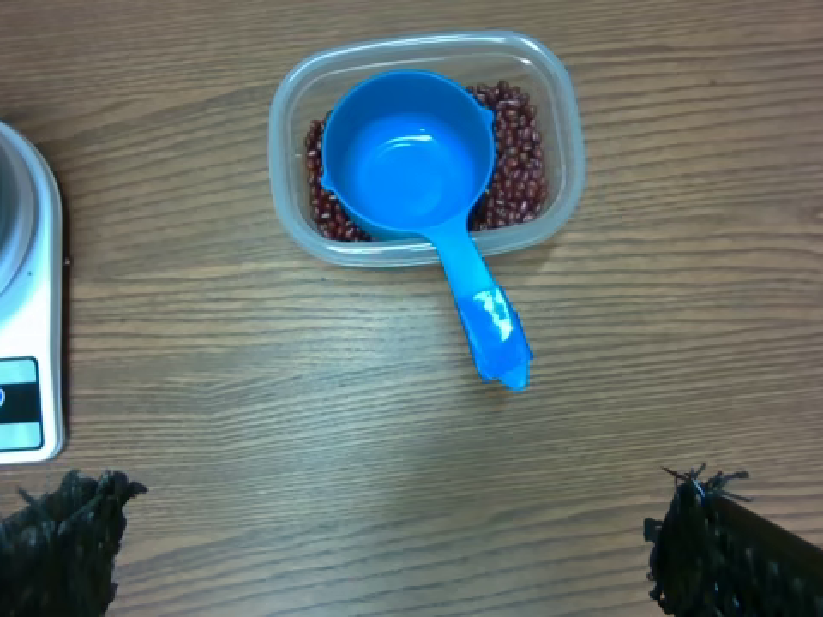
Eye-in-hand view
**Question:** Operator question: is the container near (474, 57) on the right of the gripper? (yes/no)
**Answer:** yes

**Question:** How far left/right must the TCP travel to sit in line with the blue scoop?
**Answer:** 5 mm right

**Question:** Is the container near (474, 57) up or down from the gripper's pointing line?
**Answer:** up

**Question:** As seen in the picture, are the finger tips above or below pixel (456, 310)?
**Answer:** below

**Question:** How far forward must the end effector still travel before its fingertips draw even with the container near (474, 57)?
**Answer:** roughly 258 mm

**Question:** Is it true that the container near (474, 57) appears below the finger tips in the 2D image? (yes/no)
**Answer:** no

